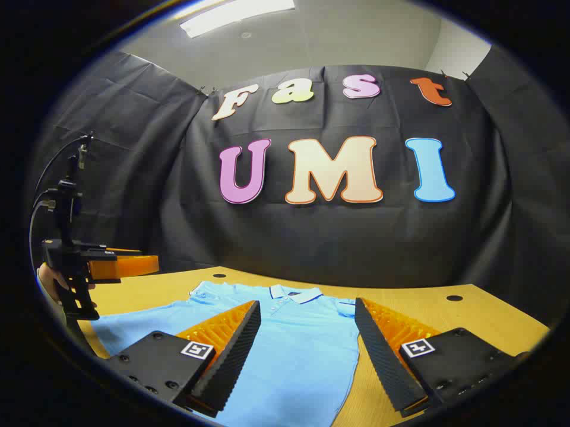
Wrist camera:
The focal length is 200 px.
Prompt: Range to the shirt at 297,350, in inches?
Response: 9.1 in

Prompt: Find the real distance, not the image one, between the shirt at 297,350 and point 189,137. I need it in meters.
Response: 1.179 m

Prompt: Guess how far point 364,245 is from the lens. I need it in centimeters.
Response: 58.6 cm

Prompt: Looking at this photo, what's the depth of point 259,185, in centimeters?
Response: 74.4 cm

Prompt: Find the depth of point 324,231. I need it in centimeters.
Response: 64.5 cm

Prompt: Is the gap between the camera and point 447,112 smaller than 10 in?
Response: No

